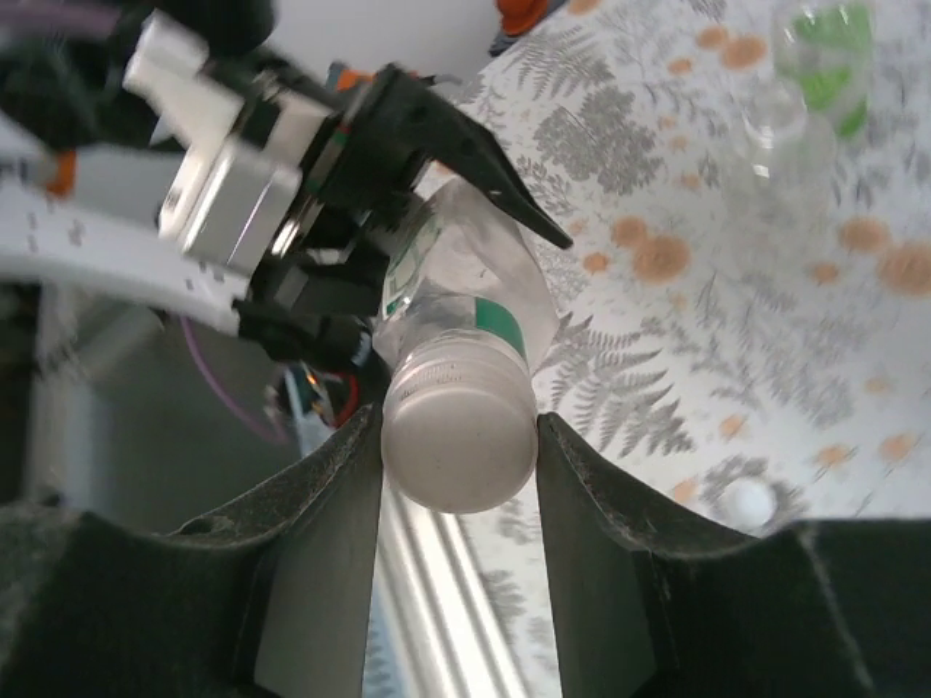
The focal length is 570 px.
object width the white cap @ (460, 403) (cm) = 4
